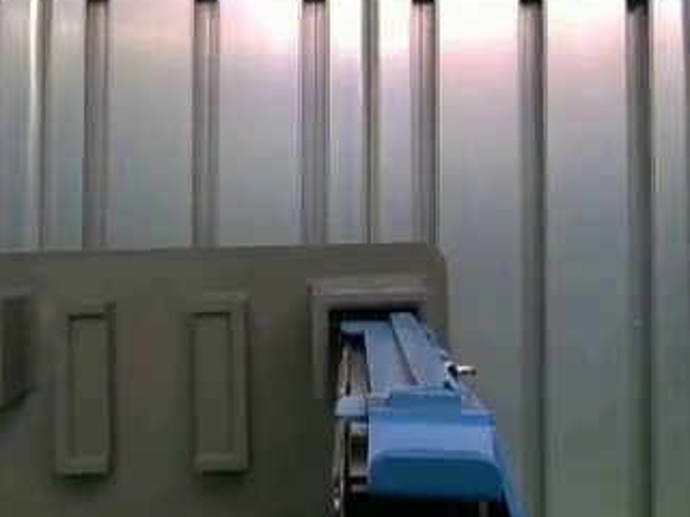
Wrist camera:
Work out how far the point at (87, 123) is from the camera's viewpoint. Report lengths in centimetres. Around 30.7 cm.
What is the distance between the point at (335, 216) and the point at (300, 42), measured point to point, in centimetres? Around 6.4 cm, point to point.
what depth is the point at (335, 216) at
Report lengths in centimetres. 30.6 cm or so.
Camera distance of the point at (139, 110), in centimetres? Its depth is about 30.5 cm.
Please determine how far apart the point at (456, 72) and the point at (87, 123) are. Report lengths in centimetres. Just about 13.5 cm.
